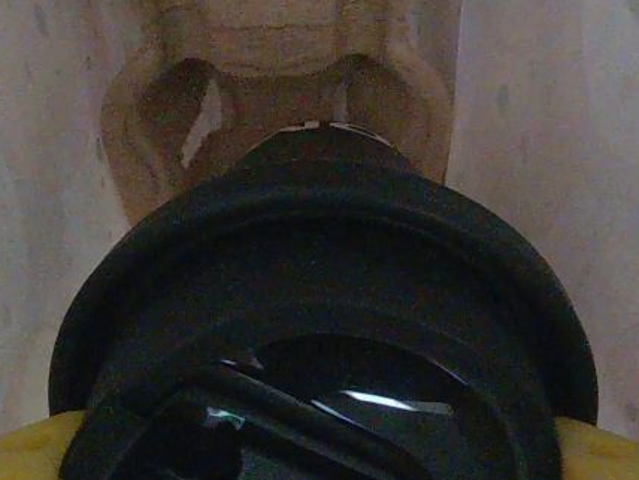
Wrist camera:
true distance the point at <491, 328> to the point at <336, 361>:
1.9 centimetres
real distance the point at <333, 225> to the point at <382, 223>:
0.6 centimetres
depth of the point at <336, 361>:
6.6 centimetres
